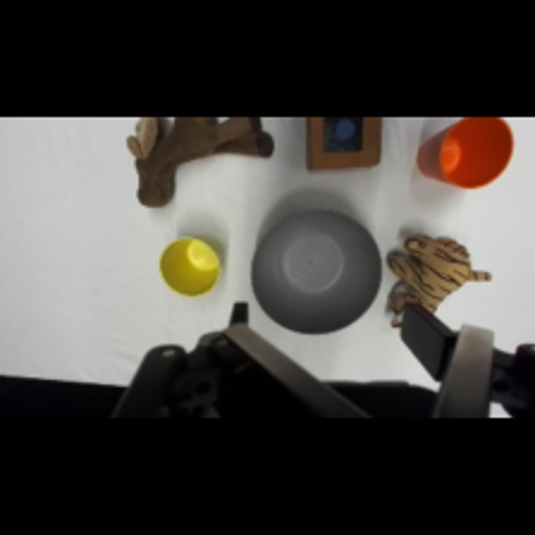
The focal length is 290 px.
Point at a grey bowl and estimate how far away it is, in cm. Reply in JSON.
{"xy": [316, 271], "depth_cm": 44.9}
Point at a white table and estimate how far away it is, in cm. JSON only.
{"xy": [72, 240], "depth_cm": 45.2}
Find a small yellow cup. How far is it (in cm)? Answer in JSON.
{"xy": [189, 266], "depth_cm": 44.4}
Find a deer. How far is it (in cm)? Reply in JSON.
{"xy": [192, 149], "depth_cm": 36.0}
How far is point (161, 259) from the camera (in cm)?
36.9
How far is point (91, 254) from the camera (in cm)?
45.8
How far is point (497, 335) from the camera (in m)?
0.470
